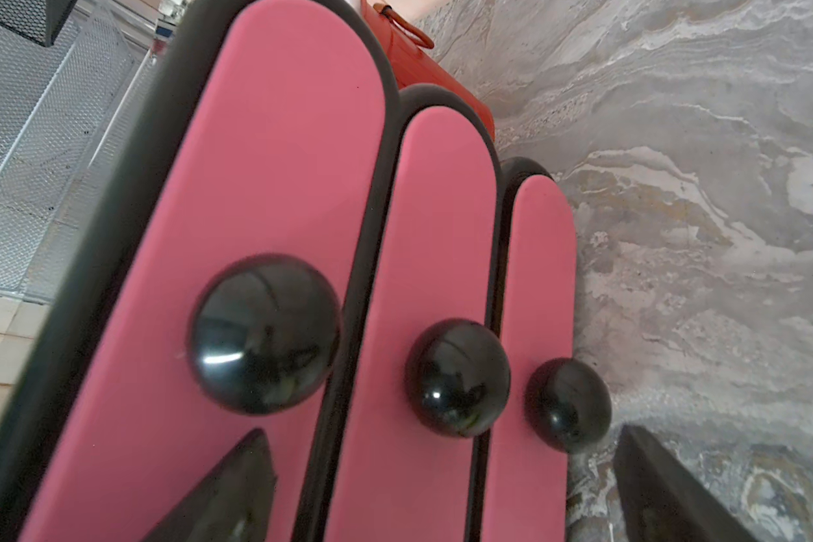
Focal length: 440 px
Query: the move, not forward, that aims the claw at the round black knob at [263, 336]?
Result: Move 3.4 centimetres to the left and 3.3 centimetres up.
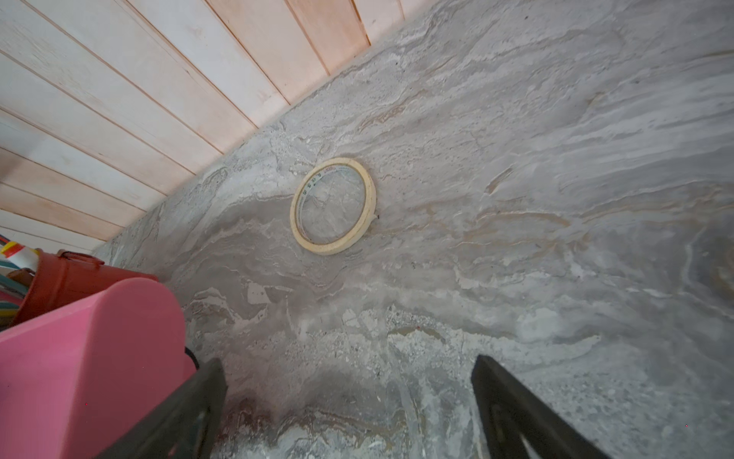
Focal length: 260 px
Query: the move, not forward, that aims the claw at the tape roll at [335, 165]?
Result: Move 2.0 centimetres to the left and 2.3 centimetres up.
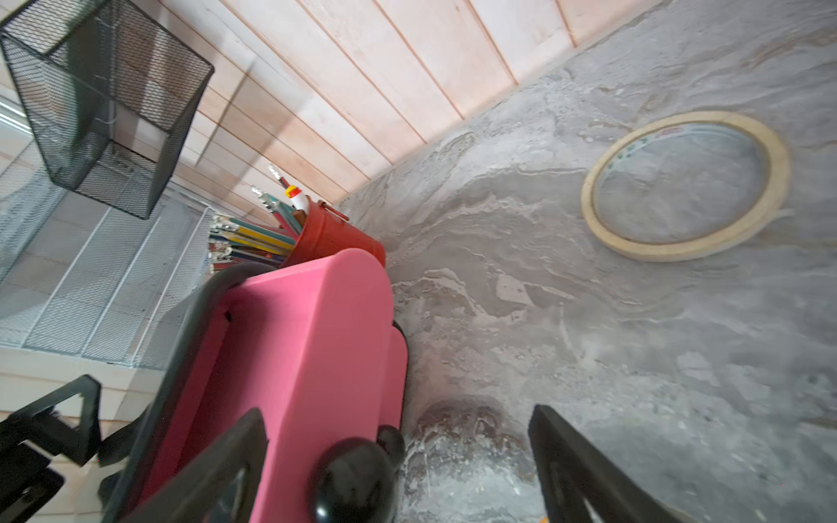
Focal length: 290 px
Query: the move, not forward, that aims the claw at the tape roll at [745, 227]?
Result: Move 17.0 centimetres to the right and 3.5 centimetres up.
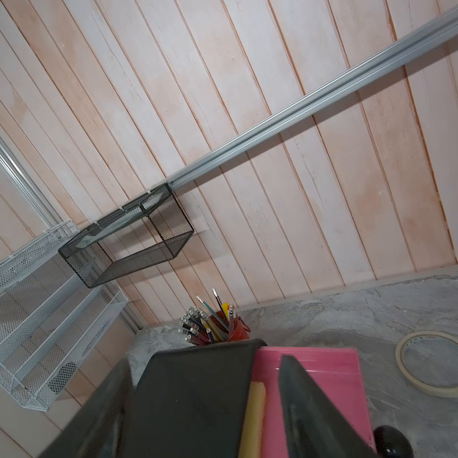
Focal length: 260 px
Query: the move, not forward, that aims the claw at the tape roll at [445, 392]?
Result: Move 31.1 centimetres to the right and 24.4 centimetres down.
